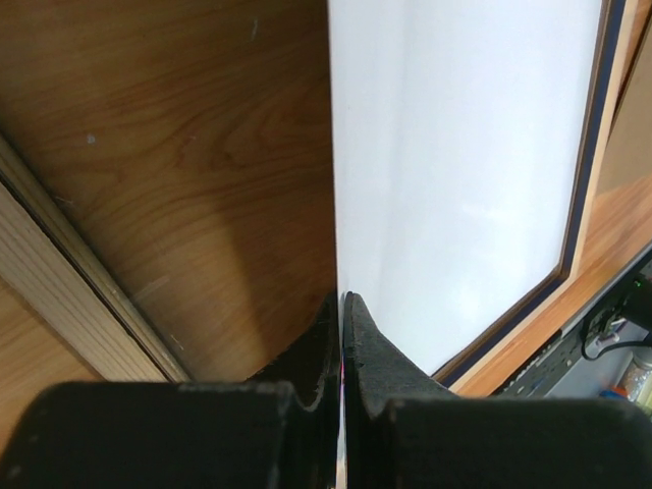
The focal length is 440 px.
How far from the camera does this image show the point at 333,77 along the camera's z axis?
0.567 feet

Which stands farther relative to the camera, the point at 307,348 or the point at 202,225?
the point at 202,225

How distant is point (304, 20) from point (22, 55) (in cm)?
8.8

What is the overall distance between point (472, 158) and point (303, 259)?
11.0 cm

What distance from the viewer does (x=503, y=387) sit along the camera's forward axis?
0.473 meters

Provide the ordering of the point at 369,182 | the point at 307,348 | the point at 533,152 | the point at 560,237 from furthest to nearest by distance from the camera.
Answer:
1. the point at 560,237
2. the point at 533,152
3. the point at 369,182
4. the point at 307,348

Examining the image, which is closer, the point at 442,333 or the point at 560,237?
the point at 442,333

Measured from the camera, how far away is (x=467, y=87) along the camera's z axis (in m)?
0.212

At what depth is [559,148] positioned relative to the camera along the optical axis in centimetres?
29.4

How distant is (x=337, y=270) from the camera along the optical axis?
21.8 centimetres

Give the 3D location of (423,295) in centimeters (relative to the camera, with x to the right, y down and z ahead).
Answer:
(6.0, 3.1, 26.7)

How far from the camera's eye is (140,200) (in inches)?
6.11

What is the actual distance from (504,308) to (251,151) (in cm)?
26.4

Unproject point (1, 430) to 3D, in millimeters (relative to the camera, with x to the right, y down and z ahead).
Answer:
(-117, 67, 163)

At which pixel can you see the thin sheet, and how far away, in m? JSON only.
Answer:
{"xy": [468, 153], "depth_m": 0.235}

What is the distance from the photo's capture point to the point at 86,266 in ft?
0.494

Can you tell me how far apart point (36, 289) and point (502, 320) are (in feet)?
1.078

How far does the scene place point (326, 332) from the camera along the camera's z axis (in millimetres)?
104
